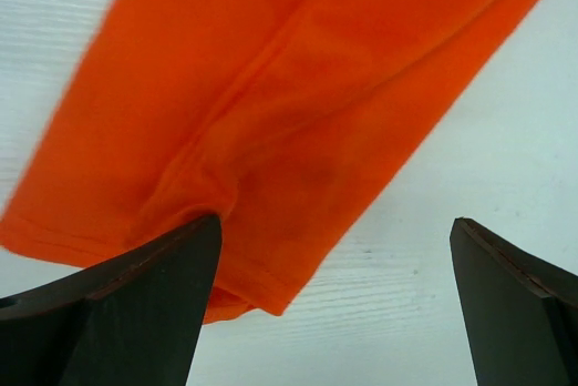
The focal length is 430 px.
The distance from the fingertips to the orange cloth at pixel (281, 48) is 7.4 cm.
